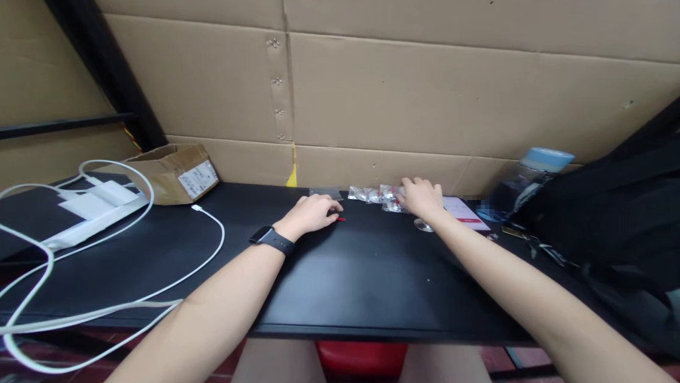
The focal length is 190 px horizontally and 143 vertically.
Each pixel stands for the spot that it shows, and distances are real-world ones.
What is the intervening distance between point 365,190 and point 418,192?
162 mm

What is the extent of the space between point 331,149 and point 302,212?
0.245m

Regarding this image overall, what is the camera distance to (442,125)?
1.417 feet

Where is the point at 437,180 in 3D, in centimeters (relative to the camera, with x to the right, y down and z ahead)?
(28.4, -4.4, 54.5)

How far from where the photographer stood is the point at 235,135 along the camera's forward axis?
45.8 centimetres

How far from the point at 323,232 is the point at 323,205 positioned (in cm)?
9.8

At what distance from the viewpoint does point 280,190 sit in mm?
600

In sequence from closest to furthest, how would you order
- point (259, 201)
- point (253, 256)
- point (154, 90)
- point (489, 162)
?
1. point (253, 256)
2. point (154, 90)
3. point (489, 162)
4. point (259, 201)

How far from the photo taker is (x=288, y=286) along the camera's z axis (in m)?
0.314

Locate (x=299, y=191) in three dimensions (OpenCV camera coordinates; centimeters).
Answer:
(-12.6, -0.2, 60.3)

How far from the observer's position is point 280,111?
1.346 feet

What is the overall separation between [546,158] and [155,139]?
87.3cm

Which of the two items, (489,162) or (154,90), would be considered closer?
(154,90)

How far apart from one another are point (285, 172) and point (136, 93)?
1.210 ft

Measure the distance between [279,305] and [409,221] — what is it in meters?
0.340

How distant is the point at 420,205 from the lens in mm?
404

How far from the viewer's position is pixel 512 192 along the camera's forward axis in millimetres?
469

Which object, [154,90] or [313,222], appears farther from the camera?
[154,90]

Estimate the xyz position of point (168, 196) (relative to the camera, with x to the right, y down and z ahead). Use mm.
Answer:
(-385, 12, 437)

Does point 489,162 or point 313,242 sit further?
point 489,162

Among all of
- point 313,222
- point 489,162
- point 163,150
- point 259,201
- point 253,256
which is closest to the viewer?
point 253,256

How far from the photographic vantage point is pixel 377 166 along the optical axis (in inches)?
20.38

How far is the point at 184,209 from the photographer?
1.488ft
